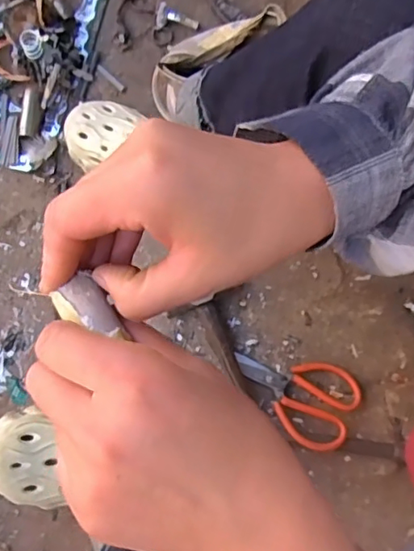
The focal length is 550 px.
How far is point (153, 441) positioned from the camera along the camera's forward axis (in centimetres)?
20.3

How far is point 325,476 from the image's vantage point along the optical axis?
0.740m

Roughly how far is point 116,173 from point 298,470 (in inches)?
5.59

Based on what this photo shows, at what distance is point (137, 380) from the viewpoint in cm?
20.5

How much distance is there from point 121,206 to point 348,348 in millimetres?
613

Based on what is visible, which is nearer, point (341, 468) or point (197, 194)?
point (197, 194)

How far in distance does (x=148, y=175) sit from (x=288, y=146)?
0.074m

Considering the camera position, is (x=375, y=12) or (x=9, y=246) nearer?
(x=375, y=12)

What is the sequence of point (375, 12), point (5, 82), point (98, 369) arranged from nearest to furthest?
point (98, 369) < point (375, 12) < point (5, 82)

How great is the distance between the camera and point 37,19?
800mm

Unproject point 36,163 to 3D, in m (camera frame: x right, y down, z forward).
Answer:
(-0.243, -0.160, 0.782)

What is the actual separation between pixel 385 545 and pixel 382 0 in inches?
25.27

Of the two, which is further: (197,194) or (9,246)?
(9,246)

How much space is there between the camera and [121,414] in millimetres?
201

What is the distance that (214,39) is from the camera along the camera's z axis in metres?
0.754

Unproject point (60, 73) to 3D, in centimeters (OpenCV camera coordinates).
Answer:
(-20.8, -28.6, 78.1)

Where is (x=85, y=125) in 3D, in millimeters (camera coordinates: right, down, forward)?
(-163, -202, 741)

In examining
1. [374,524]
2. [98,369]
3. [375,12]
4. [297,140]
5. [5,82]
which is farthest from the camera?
[5,82]

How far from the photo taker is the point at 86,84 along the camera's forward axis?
31.92 inches

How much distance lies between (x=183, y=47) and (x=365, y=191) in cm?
58.2

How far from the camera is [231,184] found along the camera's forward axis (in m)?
0.221

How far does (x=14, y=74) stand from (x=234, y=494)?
751 millimetres

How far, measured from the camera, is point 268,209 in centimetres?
23.2
